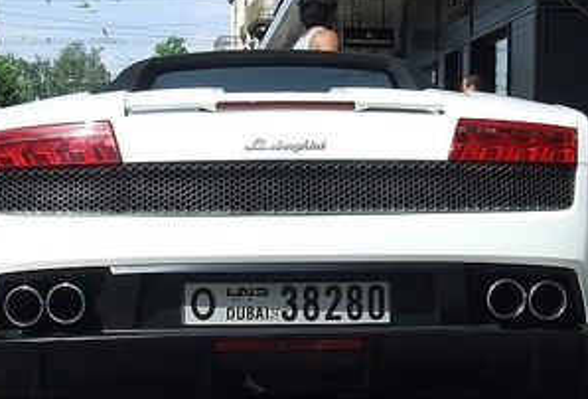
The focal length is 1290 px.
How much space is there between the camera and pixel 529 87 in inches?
657

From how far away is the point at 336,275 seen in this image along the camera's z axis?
364cm

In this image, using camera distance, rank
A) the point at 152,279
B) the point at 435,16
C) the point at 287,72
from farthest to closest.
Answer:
the point at 435,16, the point at 287,72, the point at 152,279

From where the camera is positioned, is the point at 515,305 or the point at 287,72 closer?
the point at 515,305

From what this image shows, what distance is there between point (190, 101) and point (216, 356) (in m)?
0.76

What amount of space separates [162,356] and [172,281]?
0.70 ft

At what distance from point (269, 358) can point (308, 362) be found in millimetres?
113

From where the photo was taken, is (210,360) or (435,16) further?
(435,16)

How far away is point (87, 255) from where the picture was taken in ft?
11.8

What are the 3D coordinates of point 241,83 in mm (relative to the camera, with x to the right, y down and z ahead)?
(-193, -427, 4774)

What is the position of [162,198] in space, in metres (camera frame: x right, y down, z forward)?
(-0.37, 0.00, 3.69)

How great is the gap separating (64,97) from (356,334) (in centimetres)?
130

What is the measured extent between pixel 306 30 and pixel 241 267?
4.21 metres

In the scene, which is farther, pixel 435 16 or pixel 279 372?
pixel 435 16

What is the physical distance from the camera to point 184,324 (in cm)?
365

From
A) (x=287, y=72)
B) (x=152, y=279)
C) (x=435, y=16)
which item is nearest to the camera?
(x=152, y=279)

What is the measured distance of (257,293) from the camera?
367 cm

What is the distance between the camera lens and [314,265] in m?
3.63

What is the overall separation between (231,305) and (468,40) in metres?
17.5

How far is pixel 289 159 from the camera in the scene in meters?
3.71

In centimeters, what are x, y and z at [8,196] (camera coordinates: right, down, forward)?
(-83, -1, 376)

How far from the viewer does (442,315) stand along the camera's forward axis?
369 centimetres

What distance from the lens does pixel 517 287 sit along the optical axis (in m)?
3.76
